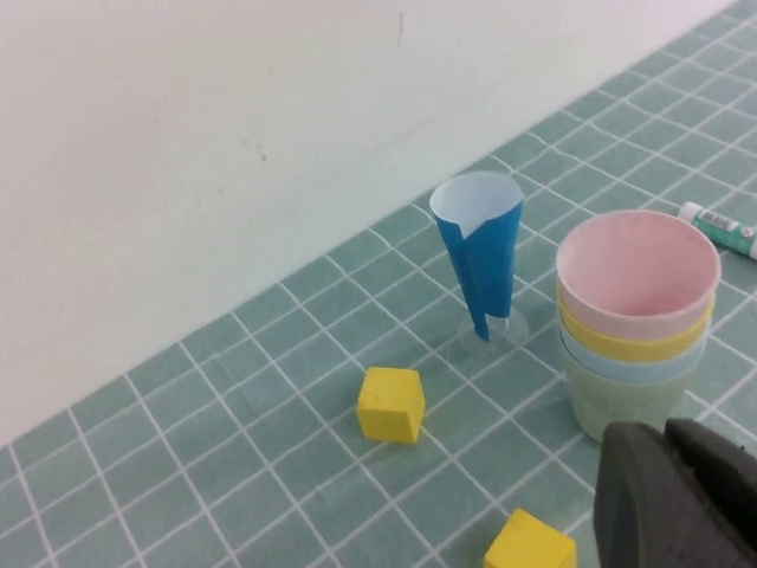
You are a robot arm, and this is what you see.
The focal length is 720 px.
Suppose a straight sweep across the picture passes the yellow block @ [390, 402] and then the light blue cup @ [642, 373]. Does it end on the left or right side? right
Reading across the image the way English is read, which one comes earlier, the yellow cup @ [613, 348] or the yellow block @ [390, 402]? the yellow block
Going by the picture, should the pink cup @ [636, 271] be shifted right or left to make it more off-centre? right
